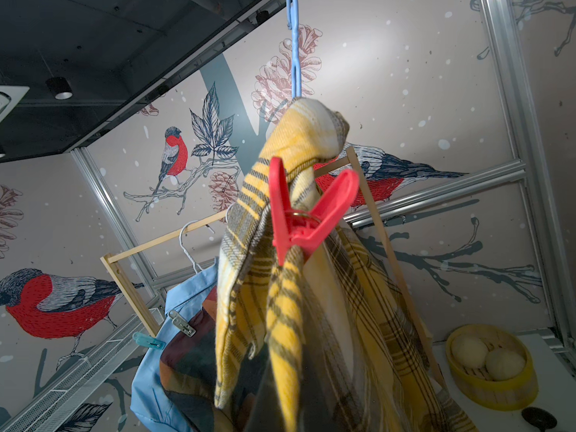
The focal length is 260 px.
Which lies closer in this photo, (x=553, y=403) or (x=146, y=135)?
(x=553, y=403)

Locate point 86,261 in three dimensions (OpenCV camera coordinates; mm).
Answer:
(-667, 140, 852)

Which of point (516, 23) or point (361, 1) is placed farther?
point (361, 1)

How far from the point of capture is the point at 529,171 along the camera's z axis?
1.829 ft

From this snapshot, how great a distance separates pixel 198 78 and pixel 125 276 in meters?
0.532

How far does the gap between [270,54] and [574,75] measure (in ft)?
1.927

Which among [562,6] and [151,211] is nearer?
[562,6]

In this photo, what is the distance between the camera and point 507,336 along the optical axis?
0.621 metres

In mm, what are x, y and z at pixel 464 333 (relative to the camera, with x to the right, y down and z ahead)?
(454, 282, 671)

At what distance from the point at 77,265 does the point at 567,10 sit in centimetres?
124.7

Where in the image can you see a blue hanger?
[294,62]

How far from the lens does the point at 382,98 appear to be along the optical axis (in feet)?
2.051

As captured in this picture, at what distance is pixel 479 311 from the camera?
29.14 inches

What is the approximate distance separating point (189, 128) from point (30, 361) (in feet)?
2.364

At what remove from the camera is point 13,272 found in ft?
2.271

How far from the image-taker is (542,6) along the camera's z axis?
1.321 feet

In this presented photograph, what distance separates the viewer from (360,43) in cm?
59.6

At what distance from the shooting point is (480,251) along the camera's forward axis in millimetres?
698
